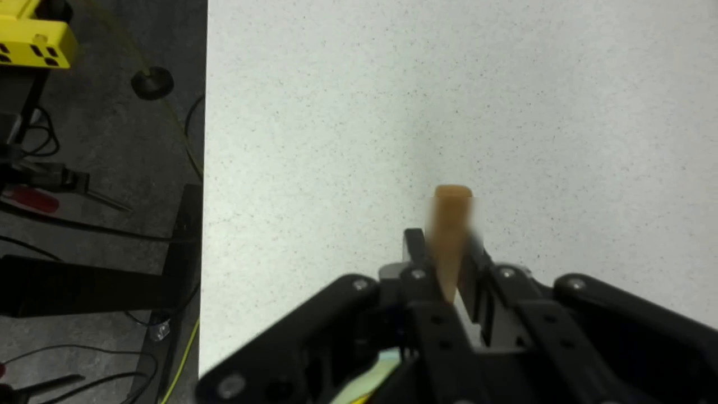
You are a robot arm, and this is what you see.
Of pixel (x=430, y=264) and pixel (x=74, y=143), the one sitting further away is pixel (x=74, y=143).
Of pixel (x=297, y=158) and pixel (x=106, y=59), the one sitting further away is pixel (x=106, y=59).
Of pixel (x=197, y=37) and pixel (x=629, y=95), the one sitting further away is pixel (x=197, y=37).
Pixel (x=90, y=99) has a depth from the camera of 1.26 m.
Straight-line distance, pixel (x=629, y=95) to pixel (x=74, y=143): 1.38 m.
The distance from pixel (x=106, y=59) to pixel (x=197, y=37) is 0.29 m.
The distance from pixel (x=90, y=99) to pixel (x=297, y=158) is 1.18 m.
